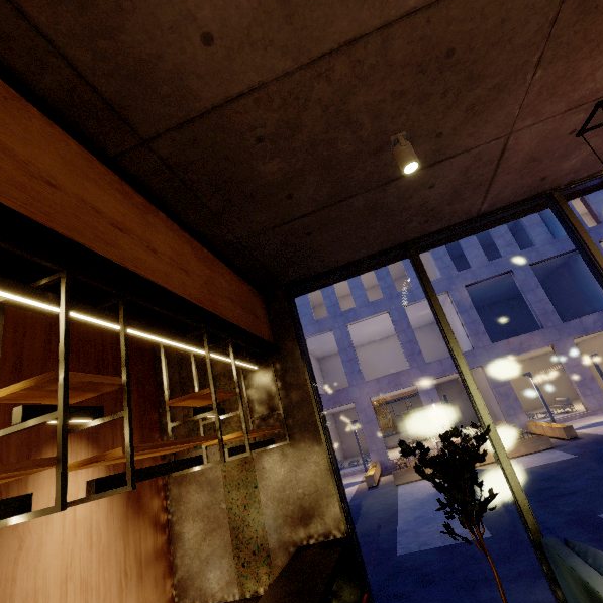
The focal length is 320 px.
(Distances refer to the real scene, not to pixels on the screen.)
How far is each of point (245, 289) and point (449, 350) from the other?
9.30 ft

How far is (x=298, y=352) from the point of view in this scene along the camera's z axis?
468cm

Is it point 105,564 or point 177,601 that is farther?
point 177,601

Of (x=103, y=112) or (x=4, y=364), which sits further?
(x=4, y=364)

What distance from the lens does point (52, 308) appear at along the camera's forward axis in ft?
6.41

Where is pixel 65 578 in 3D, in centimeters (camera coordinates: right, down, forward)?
(-225, 264, 307)

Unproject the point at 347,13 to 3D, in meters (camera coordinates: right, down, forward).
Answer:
(0.28, -1.71, 1.95)

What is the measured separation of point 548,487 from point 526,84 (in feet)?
32.4

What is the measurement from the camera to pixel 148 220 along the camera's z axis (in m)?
2.72

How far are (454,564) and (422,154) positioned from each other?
7012 mm

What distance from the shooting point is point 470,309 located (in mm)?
20149

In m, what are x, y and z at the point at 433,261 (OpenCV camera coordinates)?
(9.07, -2.75, 22.00)

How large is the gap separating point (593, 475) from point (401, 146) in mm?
10529

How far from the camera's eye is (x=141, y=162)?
8.26 ft

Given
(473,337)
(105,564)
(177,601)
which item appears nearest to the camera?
(105,564)

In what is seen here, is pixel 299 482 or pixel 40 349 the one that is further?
pixel 299 482

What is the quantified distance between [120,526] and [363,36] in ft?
17.3

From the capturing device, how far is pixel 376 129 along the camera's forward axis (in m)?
2.77

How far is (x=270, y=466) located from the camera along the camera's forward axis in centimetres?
430

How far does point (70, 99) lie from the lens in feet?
6.62

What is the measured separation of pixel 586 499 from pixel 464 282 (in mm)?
15510

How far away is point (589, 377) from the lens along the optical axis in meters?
17.3

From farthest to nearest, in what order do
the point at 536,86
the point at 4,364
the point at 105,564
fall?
the point at 105,564 → the point at 4,364 → the point at 536,86
